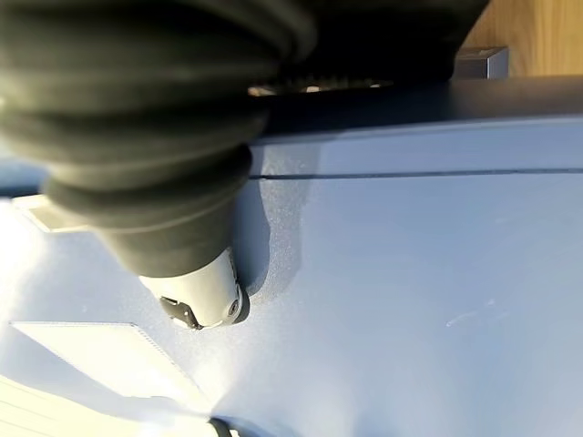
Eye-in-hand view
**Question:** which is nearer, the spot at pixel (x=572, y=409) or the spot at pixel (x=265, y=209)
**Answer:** spot at pixel (x=265, y=209)

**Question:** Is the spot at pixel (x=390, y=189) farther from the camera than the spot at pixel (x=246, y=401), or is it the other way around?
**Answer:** spot at pixel (x=246, y=401)

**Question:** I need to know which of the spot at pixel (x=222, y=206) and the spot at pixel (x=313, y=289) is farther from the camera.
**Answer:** spot at pixel (x=313, y=289)

